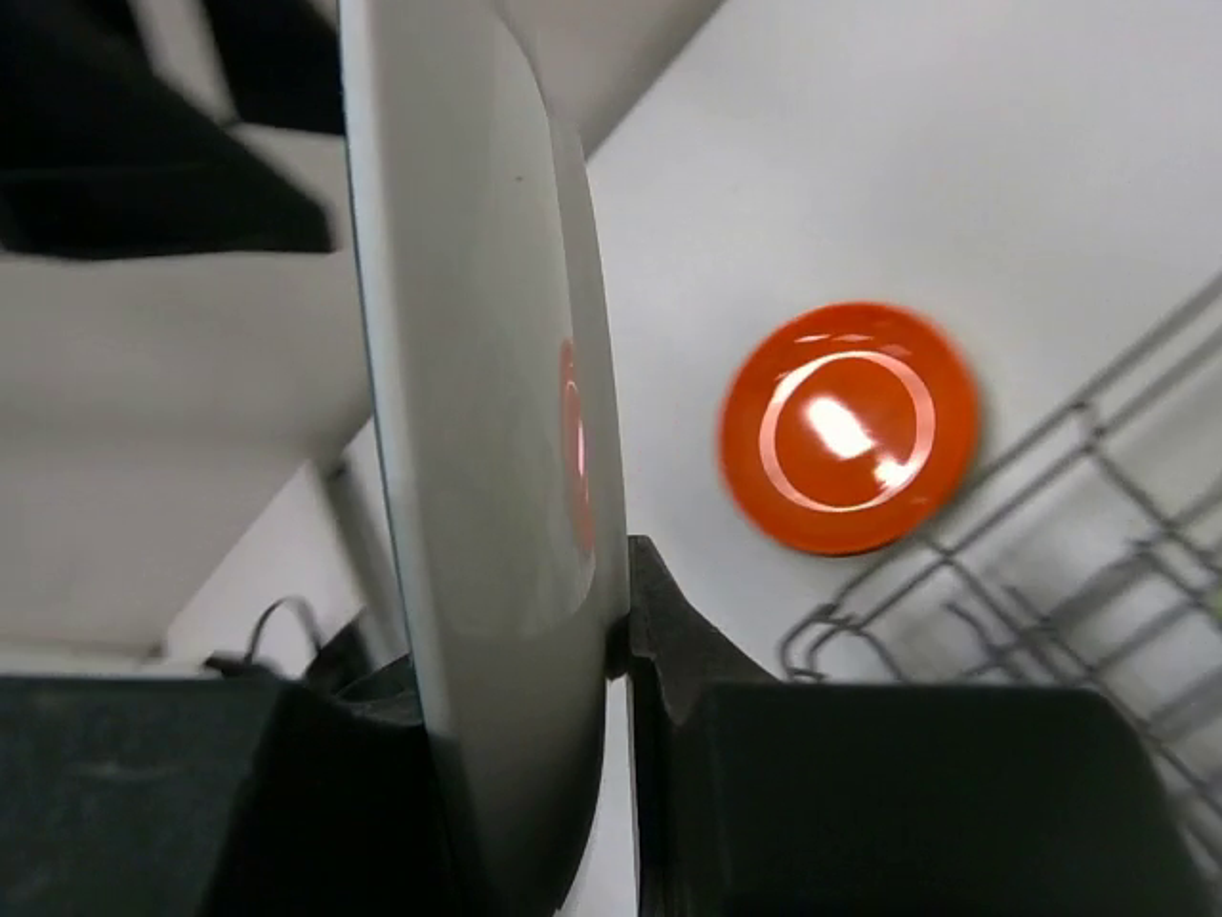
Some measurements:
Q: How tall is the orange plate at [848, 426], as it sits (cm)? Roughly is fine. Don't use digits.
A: Two centimetres.
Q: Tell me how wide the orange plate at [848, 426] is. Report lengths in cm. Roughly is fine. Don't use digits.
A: Fifteen centimetres.
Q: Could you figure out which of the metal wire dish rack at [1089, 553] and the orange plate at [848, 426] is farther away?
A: The orange plate.
